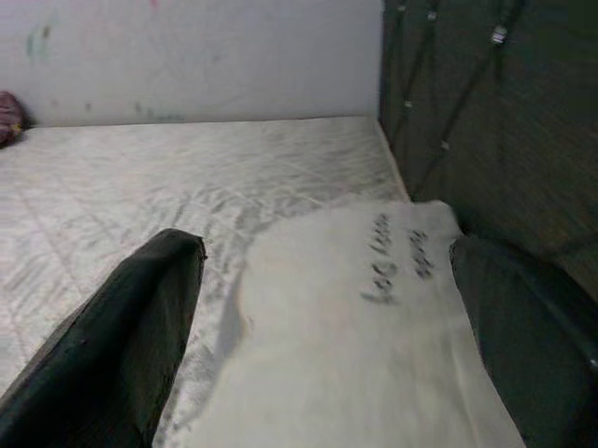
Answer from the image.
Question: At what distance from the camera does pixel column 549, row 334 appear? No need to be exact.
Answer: In camera coordinates, pixel column 549, row 334 has a depth of 0.07 meters.

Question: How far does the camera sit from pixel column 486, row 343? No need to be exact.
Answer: Pixel column 486, row 343 lies at roughly 0.09 meters from the camera.

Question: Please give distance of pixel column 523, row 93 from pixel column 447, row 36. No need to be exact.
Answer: The distance separating pixel column 523, row 93 and pixel column 447, row 36 is roughly 0.26 meters.

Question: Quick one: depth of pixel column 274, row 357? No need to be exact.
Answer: The camera sees pixel column 274, row 357 at a depth of 0.31 meters.

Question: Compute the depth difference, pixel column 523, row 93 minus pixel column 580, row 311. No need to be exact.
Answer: Along the optical axis, pixel column 523, row 93 is offset behind pixel column 580, row 311 by 0.30 meters.

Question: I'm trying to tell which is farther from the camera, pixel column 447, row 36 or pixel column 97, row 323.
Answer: Comparing pixel column 447, row 36 with pixel column 97, row 323, the object at greater depth is pixel column 447, row 36.

